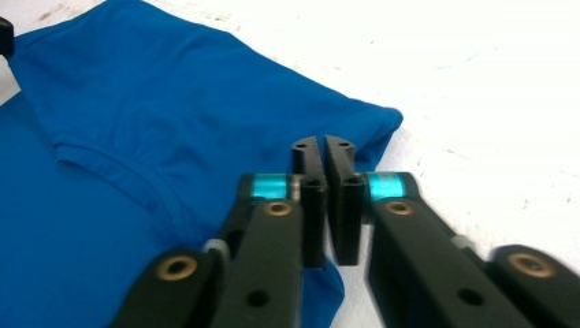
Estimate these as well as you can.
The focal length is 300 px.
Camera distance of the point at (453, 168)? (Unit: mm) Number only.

168

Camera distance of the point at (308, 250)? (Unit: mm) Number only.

87

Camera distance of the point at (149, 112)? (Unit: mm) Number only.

231

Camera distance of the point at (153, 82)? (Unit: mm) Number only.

249

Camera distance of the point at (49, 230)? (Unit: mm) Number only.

191

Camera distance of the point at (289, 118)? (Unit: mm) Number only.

202

